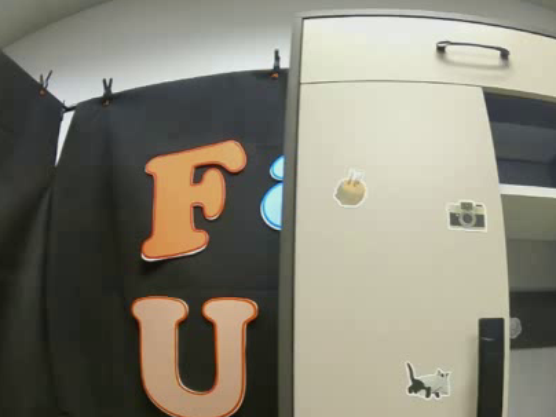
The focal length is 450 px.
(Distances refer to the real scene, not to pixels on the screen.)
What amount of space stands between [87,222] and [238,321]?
1.907ft

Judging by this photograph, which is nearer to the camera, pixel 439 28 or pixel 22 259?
pixel 439 28

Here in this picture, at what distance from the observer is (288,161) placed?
1.771ft

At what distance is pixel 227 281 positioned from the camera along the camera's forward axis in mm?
1023

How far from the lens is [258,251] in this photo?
102.4 centimetres

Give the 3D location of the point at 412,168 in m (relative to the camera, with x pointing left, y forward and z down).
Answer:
(-0.157, 0.504, -0.058)

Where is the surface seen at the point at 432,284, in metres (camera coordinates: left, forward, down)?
(-0.171, 0.457, 0.091)

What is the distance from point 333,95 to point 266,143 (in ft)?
1.848

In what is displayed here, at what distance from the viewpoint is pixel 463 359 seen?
431 millimetres

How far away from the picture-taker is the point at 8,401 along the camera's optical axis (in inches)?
36.29

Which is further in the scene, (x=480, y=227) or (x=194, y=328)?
(x=194, y=328)

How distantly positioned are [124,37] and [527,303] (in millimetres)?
2261

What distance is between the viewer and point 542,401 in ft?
1.992

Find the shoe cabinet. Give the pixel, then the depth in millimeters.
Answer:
(452,52), 568 millimeters

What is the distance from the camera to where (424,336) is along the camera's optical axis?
1.457ft

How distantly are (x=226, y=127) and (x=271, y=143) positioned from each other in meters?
0.152

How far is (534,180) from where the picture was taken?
73.2cm

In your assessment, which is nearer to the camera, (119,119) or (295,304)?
(295,304)
